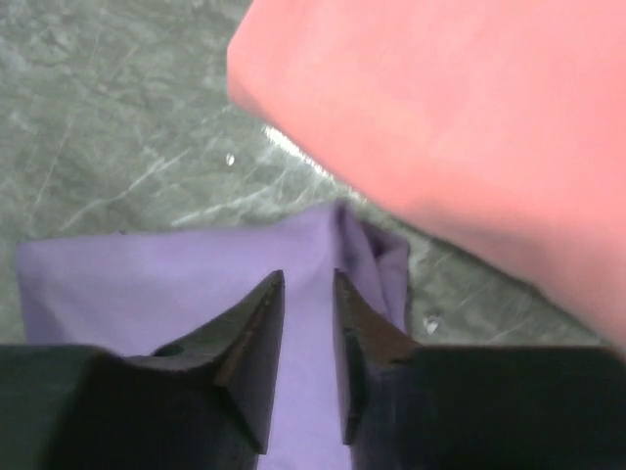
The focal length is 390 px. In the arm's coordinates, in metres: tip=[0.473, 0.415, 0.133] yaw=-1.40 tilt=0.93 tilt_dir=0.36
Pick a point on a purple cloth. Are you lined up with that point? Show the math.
Purple cloth: pixel (127, 294)
Going straight down, the gripper lands at: (354, 266)
Error right in the picture ≈ -0.178 m
Error up in the picture ≈ -0.025 m
Picture right, in the arm's axes = (cos(yaw), sin(yaw)) = (cos(-1.40), sin(-1.40)) = (0.170, -0.985)
Picture up, in the arm's axes = (-sin(yaw), cos(yaw)) = (0.985, 0.170)
Move = error right * picture right + error up * picture up = -0.178 * (0.170, -0.985) + (-0.025) * (0.985, 0.170) = (-0.055, 0.171) m
New position = tip + move = (0.473, 0.415) + (-0.055, 0.171) = (0.418, 0.586) m
Distance to move = sqrt((-0.055)^2 + 0.171^2) = 0.180 m
Lined up (within 0.02 m)? 0.180 >= 0.02, so no
